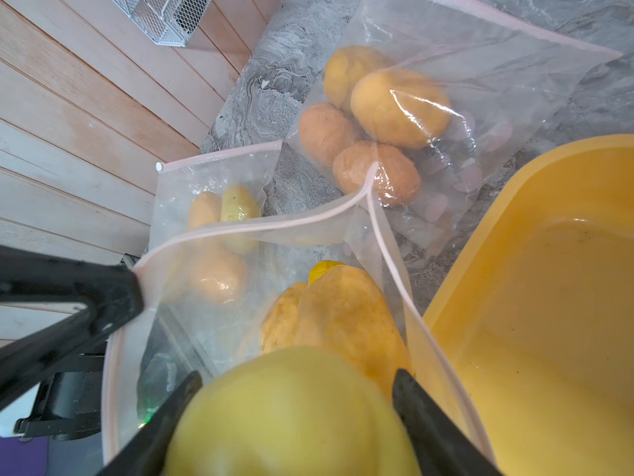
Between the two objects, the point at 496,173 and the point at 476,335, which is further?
the point at 496,173

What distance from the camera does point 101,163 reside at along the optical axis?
0.49 metres

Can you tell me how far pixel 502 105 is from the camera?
0.882 ft

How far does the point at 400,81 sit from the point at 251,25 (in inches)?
20.87

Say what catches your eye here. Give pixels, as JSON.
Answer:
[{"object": "pale yellow potato", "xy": [292, 415]}]

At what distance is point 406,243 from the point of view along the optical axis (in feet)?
0.90

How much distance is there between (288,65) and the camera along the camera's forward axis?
0.47 meters

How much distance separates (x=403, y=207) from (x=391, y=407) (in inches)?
9.12

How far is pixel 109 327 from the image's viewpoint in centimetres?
8.8

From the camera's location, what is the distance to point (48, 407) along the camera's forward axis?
24.1cm

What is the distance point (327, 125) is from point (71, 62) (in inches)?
18.18

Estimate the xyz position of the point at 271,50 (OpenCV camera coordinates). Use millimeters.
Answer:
(-93, -349, 521)

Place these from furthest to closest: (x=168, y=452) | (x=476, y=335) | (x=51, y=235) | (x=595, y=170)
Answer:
1. (x=51, y=235)
2. (x=476, y=335)
3. (x=595, y=170)
4. (x=168, y=452)

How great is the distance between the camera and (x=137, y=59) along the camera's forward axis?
18.66 inches

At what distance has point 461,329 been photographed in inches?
8.73

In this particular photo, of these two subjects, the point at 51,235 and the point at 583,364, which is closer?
the point at 583,364

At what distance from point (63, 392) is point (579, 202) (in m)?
0.47

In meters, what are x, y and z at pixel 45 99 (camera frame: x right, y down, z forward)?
(-0.450, -0.214, 0.408)
